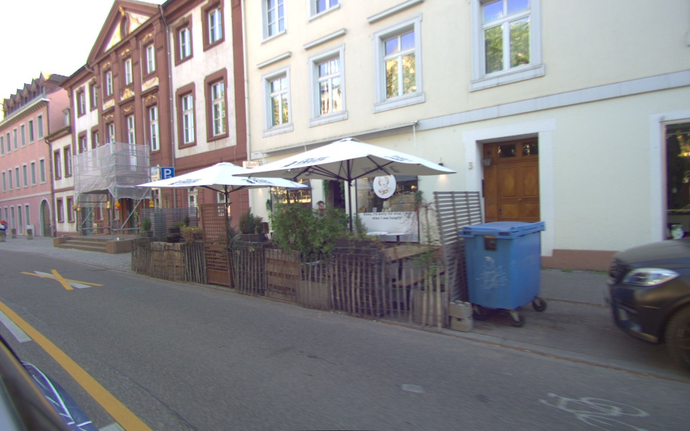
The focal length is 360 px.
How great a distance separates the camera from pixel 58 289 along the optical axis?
8496 millimetres

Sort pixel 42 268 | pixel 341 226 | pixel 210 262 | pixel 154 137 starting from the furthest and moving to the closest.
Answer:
pixel 154 137 > pixel 42 268 > pixel 210 262 > pixel 341 226

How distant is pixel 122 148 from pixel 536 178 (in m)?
21.0

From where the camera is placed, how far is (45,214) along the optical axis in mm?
31009

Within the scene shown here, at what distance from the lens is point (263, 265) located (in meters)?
6.93

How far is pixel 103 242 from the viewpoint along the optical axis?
57.3 ft

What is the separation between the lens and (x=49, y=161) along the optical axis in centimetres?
2956

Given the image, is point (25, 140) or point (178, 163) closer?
point (178, 163)

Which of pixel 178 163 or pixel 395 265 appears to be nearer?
pixel 395 265

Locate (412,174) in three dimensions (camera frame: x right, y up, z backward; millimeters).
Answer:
(1712, 911, -8497)

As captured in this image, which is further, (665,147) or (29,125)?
(29,125)

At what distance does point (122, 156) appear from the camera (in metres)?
17.1

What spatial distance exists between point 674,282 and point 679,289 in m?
0.12

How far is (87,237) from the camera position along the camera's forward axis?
20853 millimetres

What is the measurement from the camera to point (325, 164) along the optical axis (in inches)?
234

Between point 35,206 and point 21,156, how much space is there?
229 inches

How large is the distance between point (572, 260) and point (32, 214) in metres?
41.2

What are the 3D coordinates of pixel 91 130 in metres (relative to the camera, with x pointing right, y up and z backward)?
(-16.61, 5.43, -24.00)

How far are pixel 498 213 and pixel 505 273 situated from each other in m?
5.05

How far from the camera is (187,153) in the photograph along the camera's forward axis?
657 inches

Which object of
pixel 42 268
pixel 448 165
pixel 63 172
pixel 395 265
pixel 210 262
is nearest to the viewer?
pixel 395 265

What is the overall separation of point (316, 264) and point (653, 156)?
659 cm

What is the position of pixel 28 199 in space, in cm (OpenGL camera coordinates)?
(-2842, 136, -3280)
